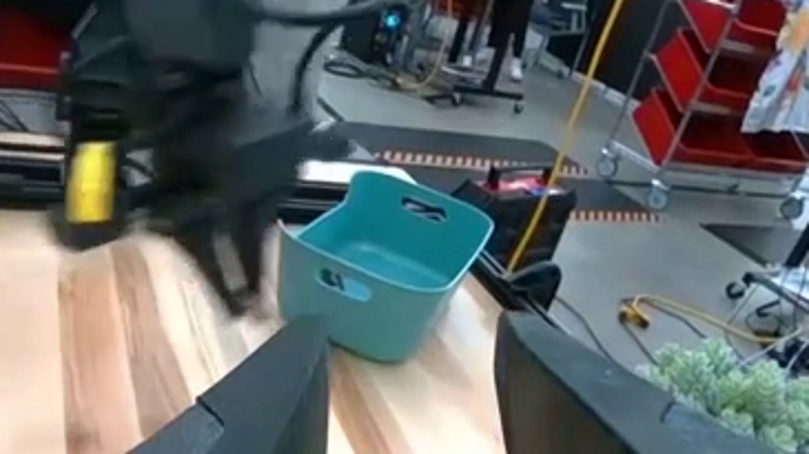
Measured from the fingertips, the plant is thirty-five centimetres away.
